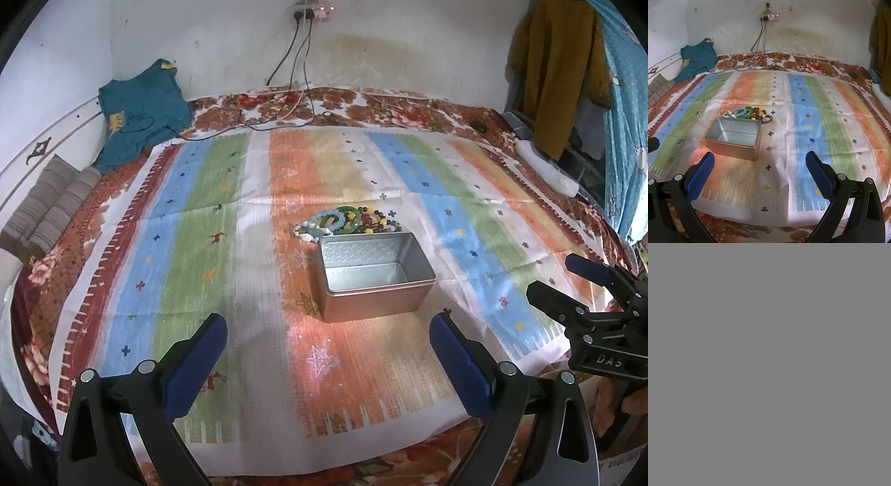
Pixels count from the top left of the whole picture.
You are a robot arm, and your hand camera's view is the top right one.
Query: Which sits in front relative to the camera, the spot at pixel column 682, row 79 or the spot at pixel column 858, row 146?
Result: The spot at pixel column 858, row 146.
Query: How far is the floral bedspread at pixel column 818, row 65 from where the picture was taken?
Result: 86.2 cm.
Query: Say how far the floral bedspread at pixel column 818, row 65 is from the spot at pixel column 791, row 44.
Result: 33.5 cm.
